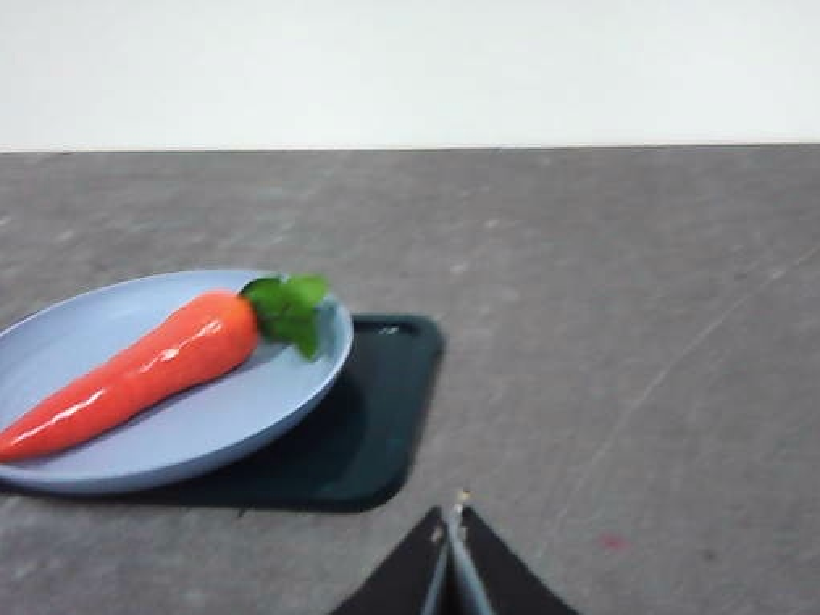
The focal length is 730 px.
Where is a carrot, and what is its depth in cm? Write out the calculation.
Pixel: (128, 380)
Edge pixels: (29, 410), (319, 301)
Apparent span = sqrt((319 - 29)^2 + (410 - 301)^2) = 310 px
Physical span ≈ 14.6 cm
Distance from the camera = focal length * physical span / apparent span = 730 * 14.6 / 310 = 34.4 cm
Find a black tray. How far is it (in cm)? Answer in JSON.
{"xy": [365, 438], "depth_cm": 34.9}
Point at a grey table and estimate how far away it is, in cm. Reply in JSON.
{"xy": [696, 323], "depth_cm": 43.1}
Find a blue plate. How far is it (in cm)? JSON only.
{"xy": [68, 460], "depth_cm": 33.9}
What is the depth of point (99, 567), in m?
0.30
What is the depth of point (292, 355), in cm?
40.9
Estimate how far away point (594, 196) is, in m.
0.61
